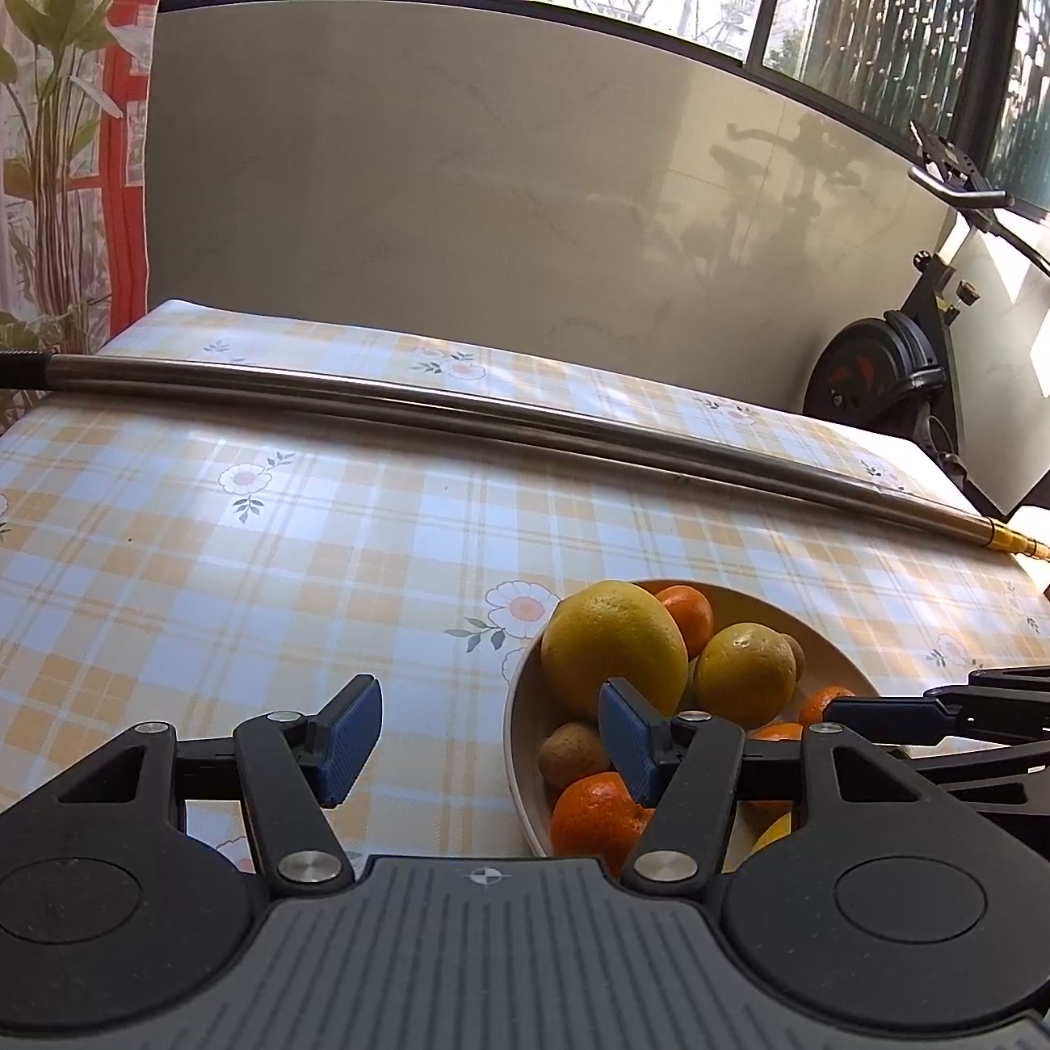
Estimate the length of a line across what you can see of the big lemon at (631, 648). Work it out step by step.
Actual span ≈ 5.5 cm
Endpoints: (541, 658), (683, 643)
Apparent span = √((683 - 541)² + (658 - 643)²) = 143 px
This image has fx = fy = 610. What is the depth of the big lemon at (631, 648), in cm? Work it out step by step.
Depth = focal length · actual span / apparent span = 610 · 5.5 / 143 = 23.5 cm
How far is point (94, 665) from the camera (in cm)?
21.9
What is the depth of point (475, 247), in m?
1.367
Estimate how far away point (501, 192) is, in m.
1.279
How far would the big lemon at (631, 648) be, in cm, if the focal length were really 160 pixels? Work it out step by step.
Depth = focal length · actual span / apparent span = 160 · 5.5 / 143 = 6.2 cm
